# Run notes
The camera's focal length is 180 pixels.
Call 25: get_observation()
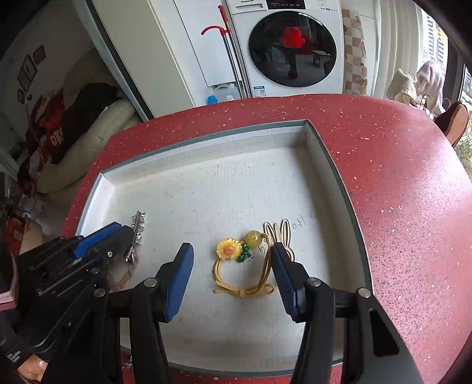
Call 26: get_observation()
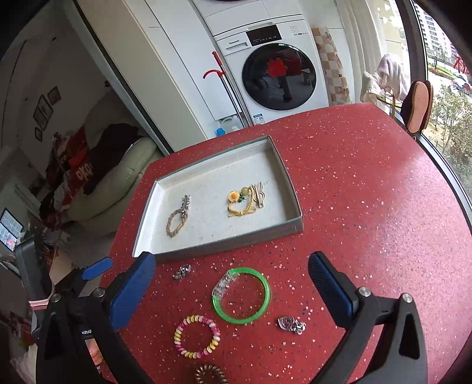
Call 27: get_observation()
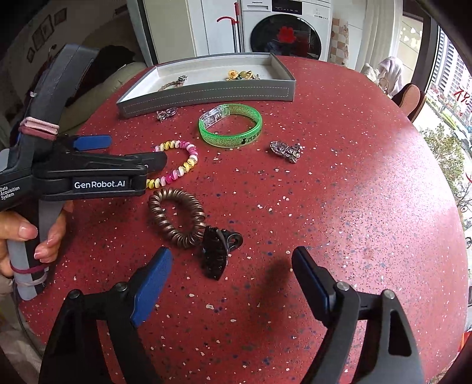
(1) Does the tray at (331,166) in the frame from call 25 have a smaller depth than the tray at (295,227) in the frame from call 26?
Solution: yes
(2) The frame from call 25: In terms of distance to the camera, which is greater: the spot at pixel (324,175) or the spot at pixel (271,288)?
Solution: the spot at pixel (324,175)
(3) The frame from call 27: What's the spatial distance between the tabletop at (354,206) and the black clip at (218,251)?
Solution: approximately 0.13 m
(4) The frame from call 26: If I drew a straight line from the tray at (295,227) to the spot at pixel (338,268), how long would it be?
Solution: approximately 0.08 m
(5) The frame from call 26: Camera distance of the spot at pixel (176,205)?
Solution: approximately 0.38 m
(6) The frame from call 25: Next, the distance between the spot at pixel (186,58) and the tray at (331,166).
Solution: approximately 0.98 m
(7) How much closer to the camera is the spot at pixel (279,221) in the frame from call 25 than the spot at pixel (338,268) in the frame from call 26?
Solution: 0.03 m
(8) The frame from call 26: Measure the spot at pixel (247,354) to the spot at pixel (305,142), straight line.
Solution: approximately 0.39 m
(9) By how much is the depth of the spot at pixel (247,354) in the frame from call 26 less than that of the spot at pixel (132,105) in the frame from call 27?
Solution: 0.08 m
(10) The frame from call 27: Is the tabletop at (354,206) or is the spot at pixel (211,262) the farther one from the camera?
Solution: the tabletop at (354,206)
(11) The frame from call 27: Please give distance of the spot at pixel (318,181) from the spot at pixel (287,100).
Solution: approximately 0.16 m
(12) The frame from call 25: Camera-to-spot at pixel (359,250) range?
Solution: approximately 0.10 m
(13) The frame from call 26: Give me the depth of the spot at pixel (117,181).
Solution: approximately 0.94 m
